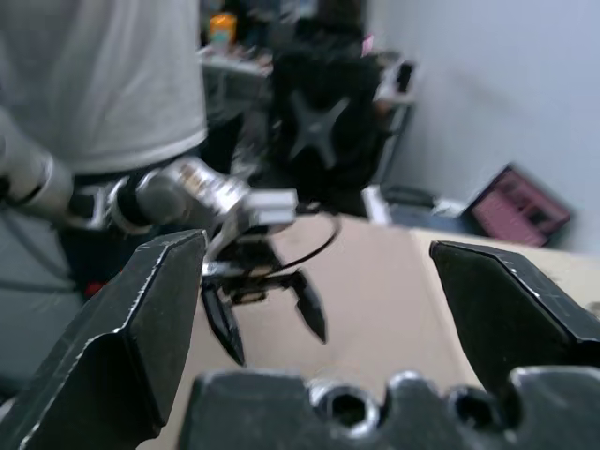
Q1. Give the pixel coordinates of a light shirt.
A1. 113,76

